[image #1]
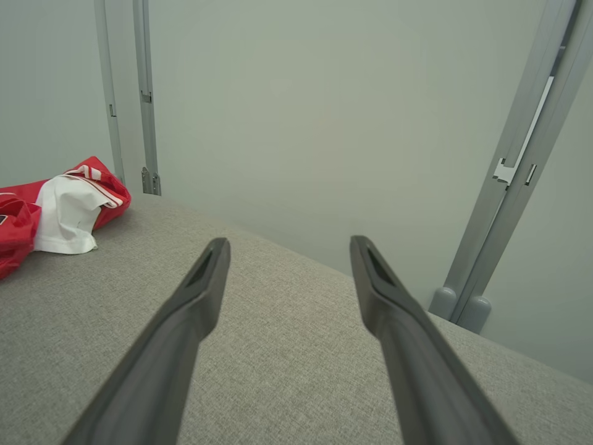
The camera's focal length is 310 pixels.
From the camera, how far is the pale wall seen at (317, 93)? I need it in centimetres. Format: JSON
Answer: {"estimate_cm": 62.0}
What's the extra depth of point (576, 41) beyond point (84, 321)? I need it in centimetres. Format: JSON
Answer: {"estimate_cm": 16.8}
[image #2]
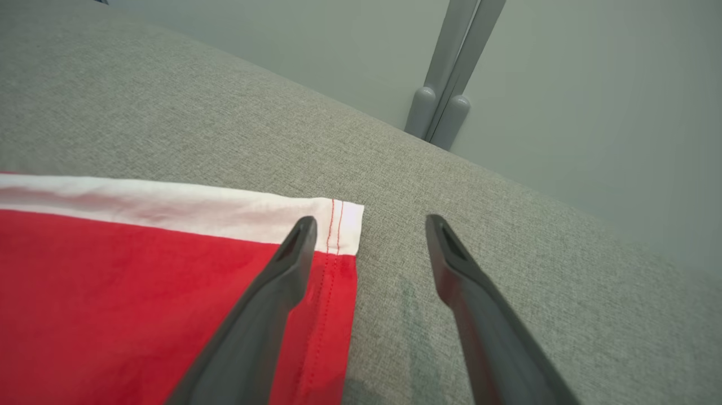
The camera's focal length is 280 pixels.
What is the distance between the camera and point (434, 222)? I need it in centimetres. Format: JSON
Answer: {"estimate_cm": 10.0}
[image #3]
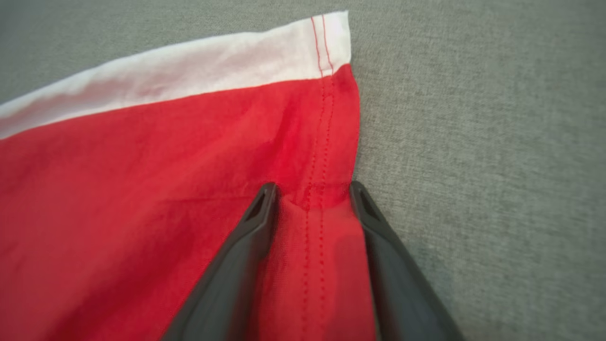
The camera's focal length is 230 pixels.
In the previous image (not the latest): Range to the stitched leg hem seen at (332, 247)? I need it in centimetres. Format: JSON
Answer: {"estimate_cm": 14.1}
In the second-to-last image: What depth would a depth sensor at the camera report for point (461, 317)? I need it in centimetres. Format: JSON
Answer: {"estimate_cm": 7.5}
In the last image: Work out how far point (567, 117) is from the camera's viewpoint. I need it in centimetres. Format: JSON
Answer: {"estimate_cm": 8.8}
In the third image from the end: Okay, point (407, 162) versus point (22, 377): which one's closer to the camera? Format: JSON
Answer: {"estimate": "point (22, 377)"}
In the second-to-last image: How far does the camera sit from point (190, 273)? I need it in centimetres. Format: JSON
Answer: {"estimate_cm": 11.6}
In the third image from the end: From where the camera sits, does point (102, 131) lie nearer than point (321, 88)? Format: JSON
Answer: {"estimate": false}
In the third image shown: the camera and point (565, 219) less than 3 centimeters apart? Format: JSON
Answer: {"estimate": false}
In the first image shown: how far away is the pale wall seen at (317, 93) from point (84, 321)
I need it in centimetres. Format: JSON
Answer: {"estimate_cm": 55.5}
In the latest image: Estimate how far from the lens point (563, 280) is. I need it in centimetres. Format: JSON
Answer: {"estimate_cm": 7.0}
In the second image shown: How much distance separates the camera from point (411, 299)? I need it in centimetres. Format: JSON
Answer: {"estimate_cm": 13.5}
